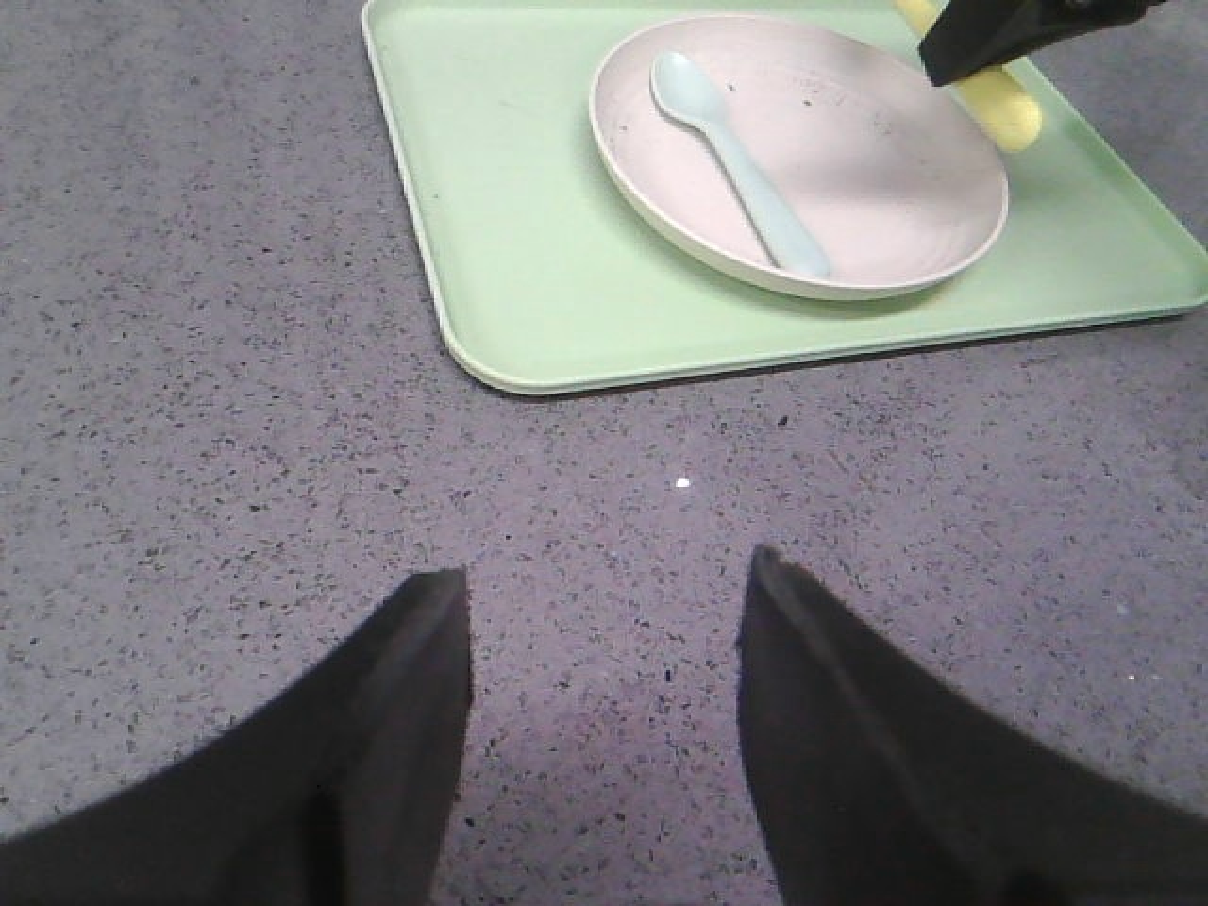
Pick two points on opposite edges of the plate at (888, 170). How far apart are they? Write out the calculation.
Actual size ≈ 19.3 cm
Opposite edges: (592, 81), (996, 235)
Apparent size = √((996 − 592)² + (235 − 81)²) = 432 px
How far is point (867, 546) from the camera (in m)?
0.33
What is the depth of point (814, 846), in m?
0.09
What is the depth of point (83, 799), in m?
0.24
